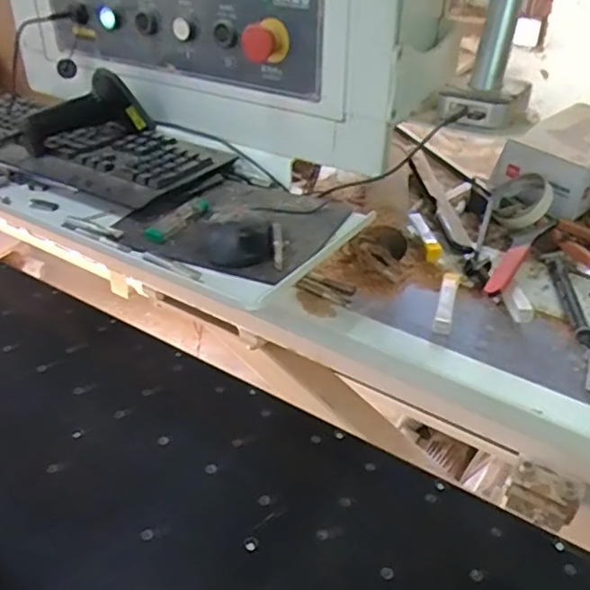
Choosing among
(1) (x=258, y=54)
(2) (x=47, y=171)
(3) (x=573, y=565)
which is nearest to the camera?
(3) (x=573, y=565)

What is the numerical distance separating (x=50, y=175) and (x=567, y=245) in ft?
2.069

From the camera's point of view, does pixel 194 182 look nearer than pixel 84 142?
Yes

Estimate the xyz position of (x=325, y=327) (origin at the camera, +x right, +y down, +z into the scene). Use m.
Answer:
(0.033, 0.036, 0.674)

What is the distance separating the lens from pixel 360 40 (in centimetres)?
62.7

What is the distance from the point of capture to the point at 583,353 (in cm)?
63.4

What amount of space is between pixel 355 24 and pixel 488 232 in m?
0.333

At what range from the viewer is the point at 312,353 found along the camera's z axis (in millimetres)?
1101

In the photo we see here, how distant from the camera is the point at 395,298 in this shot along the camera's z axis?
28.16 inches

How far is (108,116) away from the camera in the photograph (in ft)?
2.595

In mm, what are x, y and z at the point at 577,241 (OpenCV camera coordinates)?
(356, -67, 779)

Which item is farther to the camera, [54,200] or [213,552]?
[54,200]

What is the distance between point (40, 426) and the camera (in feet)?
2.388

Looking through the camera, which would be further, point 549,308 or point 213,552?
point 549,308

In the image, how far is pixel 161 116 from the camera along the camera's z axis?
81.3 centimetres

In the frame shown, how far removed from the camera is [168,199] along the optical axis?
686 millimetres

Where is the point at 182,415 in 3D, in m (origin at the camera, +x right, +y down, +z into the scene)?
(-0.136, 0.146, 0.747)

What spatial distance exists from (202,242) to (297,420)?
25.2 cm

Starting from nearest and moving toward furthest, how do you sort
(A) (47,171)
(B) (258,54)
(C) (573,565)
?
(C) (573,565), (B) (258,54), (A) (47,171)

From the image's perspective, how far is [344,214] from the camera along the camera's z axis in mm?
686

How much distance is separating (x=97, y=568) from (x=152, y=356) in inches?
12.15

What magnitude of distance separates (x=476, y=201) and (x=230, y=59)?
0.387m

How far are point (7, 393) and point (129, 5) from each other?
1.673 feet
